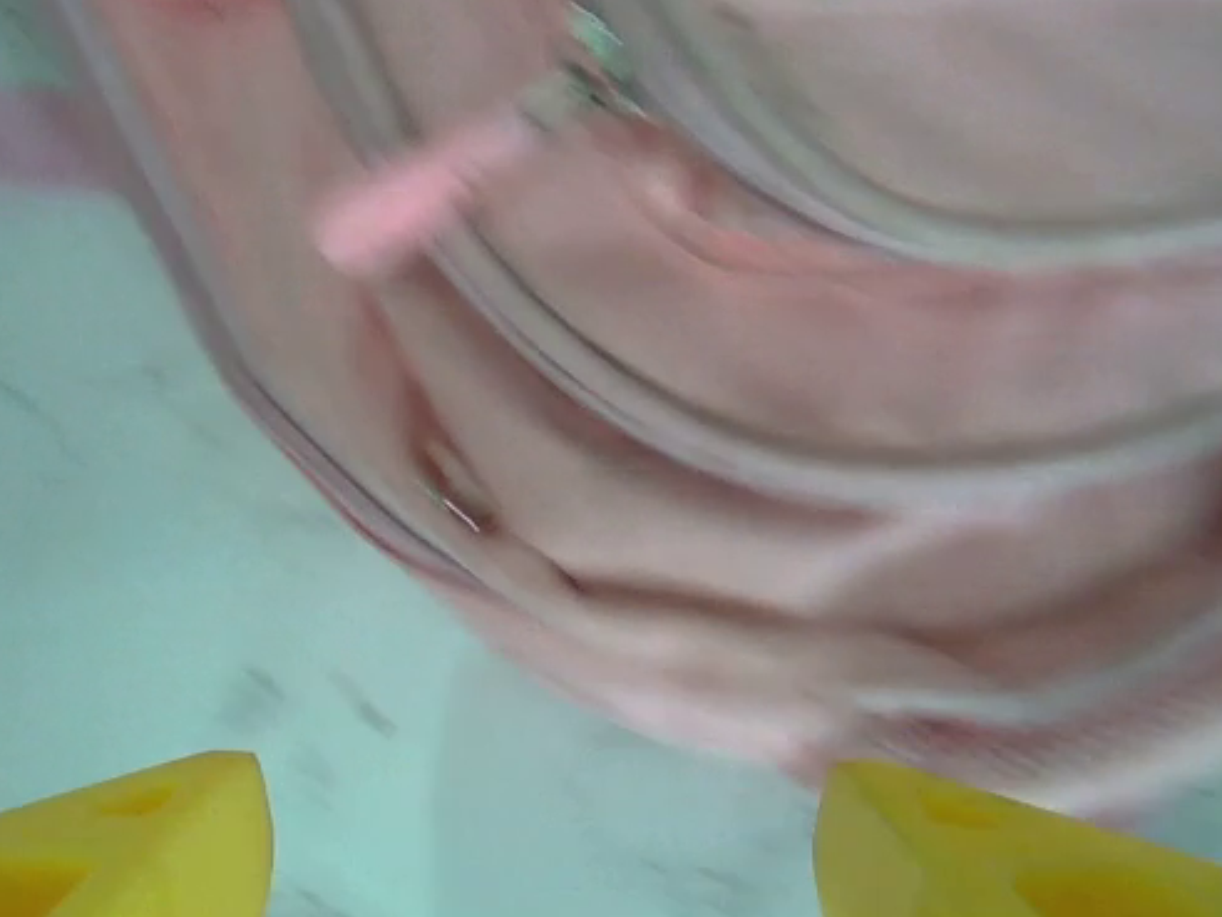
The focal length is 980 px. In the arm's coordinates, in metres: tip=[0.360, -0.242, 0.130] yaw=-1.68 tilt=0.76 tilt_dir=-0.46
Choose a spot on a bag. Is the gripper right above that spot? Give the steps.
Bag: pixel (805, 309)
Where the gripper would land: (376, 742)
Offset right in the picture: about 0.047 m
Offset up in the picture: about 0.068 m
Picture right, in the arm's axes = (cos(yaw), sin(yaw)) = (cos(-1.68), sin(-1.68)) = (-0.109, -0.994)
Picture up, in the arm's axes = (-sin(yaw), cos(yaw)) = (0.994, -0.109)
Move = offset right * picture right + offset up * picture up = 0.047 * (-0.109, -0.994) + 0.068 * (0.994, -0.109) = (0.062, -0.054) m
Goal = tip + move = (0.360, -0.242) + (0.062, -0.054) = (0.422, -0.296) m
Distance to move = sqrt(0.062^2 + (-0.054)^2) = 0.082 m
Lined up (within 0.02 m)? 0.082 >= 0.02, so no
